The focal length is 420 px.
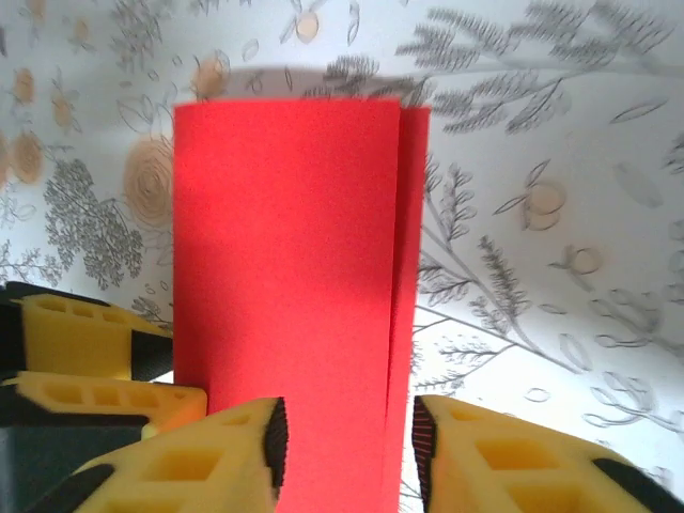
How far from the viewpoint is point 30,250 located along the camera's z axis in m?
0.242

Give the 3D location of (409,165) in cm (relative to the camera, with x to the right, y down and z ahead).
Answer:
(2.0, -2.8, 13.1)

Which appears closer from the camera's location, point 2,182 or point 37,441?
point 37,441

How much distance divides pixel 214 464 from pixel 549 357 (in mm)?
95

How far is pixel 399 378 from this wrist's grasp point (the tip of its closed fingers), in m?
0.048

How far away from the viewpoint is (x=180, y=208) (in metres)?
0.157

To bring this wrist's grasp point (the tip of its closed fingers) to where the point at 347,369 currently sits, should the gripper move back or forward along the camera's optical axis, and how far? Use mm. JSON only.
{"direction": "forward", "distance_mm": 46}

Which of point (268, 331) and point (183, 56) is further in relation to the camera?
point (183, 56)

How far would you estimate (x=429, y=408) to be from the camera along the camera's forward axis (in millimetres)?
85

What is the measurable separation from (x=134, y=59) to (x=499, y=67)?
160 millimetres

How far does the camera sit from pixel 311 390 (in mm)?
145

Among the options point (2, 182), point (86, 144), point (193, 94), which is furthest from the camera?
point (2, 182)

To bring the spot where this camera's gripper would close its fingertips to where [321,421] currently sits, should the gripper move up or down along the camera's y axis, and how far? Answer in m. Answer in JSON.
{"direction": "down", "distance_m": 0.022}

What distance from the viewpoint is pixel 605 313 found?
11.3 centimetres

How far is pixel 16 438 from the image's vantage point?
0.101 metres

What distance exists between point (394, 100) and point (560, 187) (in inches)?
2.11

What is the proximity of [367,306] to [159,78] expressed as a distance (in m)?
0.137

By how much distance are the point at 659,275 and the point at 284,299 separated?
109mm

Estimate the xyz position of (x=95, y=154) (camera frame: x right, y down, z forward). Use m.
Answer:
(-0.125, -0.051, 0.207)

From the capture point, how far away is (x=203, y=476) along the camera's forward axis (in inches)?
2.84

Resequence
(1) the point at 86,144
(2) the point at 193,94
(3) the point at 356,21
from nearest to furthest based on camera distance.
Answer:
(3) the point at 356,21
(2) the point at 193,94
(1) the point at 86,144

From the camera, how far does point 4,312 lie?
148 mm

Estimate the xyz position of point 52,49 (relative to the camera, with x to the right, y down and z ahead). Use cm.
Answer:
(-15.2, -10.8, 21.5)

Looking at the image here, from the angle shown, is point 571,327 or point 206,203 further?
point 206,203

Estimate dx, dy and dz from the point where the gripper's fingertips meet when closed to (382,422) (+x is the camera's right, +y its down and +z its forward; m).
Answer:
(0.011, 0.019, 0.044)

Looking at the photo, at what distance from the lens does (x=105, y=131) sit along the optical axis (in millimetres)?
202

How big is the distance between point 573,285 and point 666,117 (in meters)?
0.048
